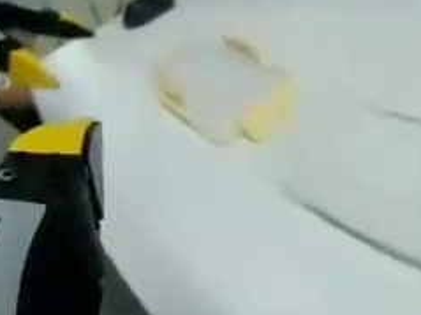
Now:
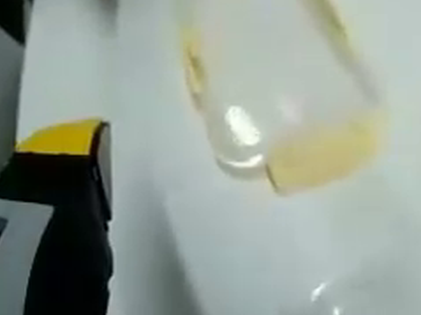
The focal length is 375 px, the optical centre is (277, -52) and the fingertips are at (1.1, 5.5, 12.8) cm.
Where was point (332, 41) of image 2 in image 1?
[256, 64]
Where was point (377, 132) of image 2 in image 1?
[297, 94]
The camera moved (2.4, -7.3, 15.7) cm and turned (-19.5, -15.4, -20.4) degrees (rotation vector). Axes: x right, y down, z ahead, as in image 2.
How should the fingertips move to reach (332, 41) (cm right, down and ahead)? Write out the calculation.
Same point in image 1: (256, 64)
Lens distortion: small
Without the rotation = (256, 64) rotated by (19.5, 15.4, 20.4) degrees = (340, -61)
Shift in y = -61 - 41 = -102 px
Pixels from centre = -61 - (-52) = -9 px
Depth = (focal length * move down - pixels from centre * move ahead) / shift = (375 * (-7.3) - (-9) * 15.7) / (-102) = (-2737.5 - (-141.3)) / (-102) = -2596.2 / (-102) = 25.5 cm
Right of the camera ~ 3.8 cm
Down from the camera ~ 6.5 cm
From the fingertips = (right, down, depth) - fingertips = (3.8, 6.5, 25.5) - (1.1, 5.5, 12.8) = (2.7, 1.0, 12.7) cm
Between the fingers? no
